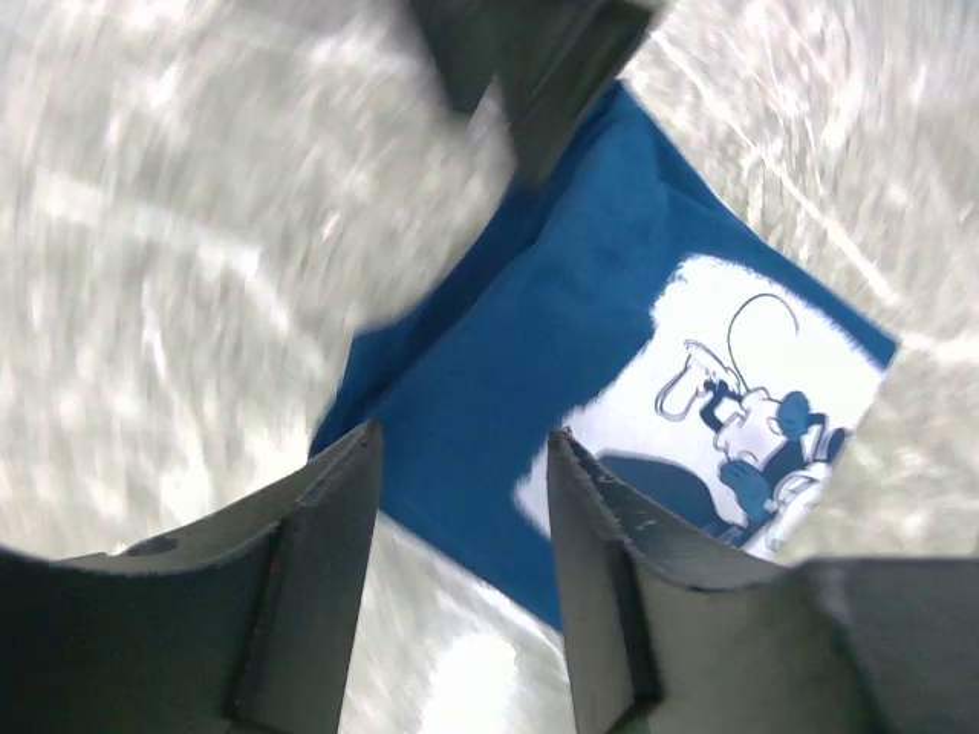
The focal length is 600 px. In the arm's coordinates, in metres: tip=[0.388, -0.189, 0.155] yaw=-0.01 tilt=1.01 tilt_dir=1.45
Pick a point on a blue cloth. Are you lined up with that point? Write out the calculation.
Blue cloth: pixel (514, 347)
Going straight down, the gripper lands at: (431, 441)
Offset right in the image ≈ 0.036 m
Offset up in the image ≈ 0.042 m
Image right, in the arm's axes = (cos(yaw), sin(yaw)) = (cos(-0.01), sin(-0.01)) = (1.000, -0.010)
Image up, in the arm's axes = (-sin(yaw), cos(yaw)) = (0.010, 1.000)
Move = offset right · image right + offset up · image up = 0.036 · (1.000, -0.010) + 0.042 · (0.010, 1.000) = (0.036, 0.042) m
Target = tip + move = (0.388, -0.189) + (0.036, 0.042) = (0.424, -0.147) m
Length of the move = √(0.036² + 0.042²) = 0.055 m
Lined up (within 0.02 m)? 0.055 ≥ 0.02, so no
